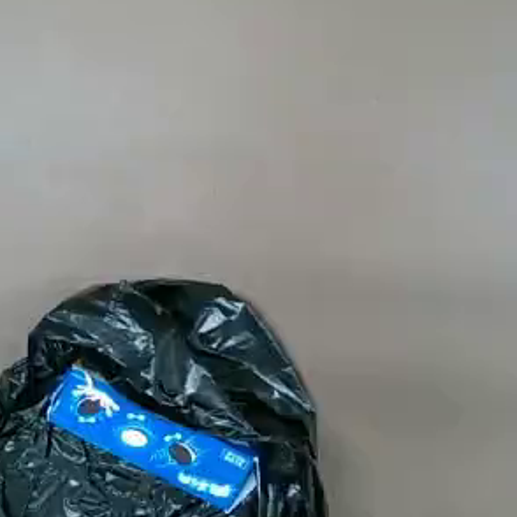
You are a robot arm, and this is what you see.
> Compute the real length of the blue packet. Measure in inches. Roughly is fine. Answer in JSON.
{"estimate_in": 7}
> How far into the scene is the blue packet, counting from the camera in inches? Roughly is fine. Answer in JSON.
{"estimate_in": 23}
